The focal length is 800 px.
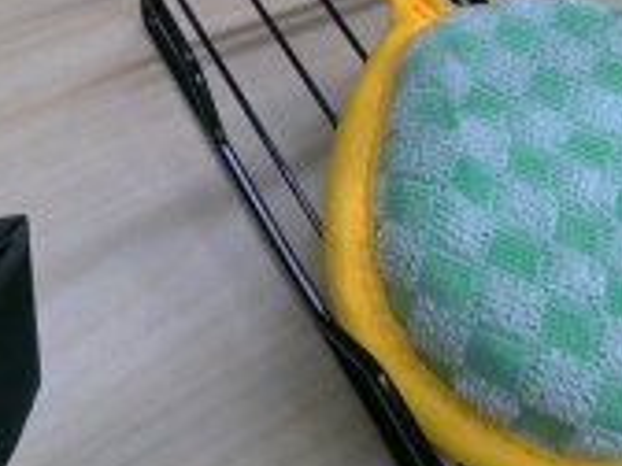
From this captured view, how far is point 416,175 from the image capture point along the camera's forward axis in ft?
0.52

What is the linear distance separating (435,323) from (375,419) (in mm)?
58

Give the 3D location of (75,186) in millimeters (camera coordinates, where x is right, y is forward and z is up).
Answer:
(-64, 214, 13)

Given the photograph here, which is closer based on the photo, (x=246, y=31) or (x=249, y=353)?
(x=249, y=353)

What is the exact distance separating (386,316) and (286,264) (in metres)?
0.05

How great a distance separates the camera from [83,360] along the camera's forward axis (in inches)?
7.62

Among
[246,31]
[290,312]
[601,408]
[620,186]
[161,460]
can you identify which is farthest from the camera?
[246,31]

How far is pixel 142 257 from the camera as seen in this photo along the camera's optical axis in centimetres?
20.9

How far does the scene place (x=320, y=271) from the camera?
215 mm

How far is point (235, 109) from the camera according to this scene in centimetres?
23.5

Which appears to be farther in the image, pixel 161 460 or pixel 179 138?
pixel 179 138

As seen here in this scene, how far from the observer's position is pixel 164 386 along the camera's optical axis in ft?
0.64

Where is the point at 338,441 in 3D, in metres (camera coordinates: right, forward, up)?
(0.006, 0.197, -0.051)

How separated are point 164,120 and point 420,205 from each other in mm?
100

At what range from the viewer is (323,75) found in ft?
0.81

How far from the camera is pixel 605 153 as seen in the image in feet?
0.55

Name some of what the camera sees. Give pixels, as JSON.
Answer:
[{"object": "black wire rack", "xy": [268, 1]}]
